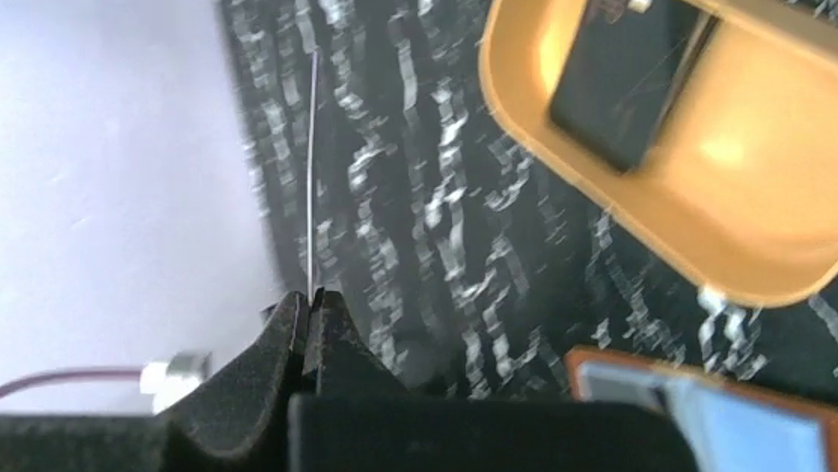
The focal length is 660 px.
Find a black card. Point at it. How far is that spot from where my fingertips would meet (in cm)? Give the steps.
Where the fingertips would meet: at (311, 303), depth ≈ 14.9 cm
Black card: at (644, 30), depth ≈ 28.2 cm
Ahead = object depth - fingertip depth = 28.2 - 14.9 = 13.3 cm
Right of the fingertips ≈ 13.7 cm
Down from the fingertips ≈ -10.2 cm
Distance = √(ahead² + right² + down²) = √(13.3² + 13.7² + (-10.2)²) = 21.6 cm
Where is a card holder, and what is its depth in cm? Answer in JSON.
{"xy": [778, 445], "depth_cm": 29.5}
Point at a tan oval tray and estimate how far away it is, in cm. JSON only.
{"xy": [795, 157], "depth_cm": 26.2}
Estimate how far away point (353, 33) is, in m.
0.521
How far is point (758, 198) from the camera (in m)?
0.278
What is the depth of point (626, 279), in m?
0.362
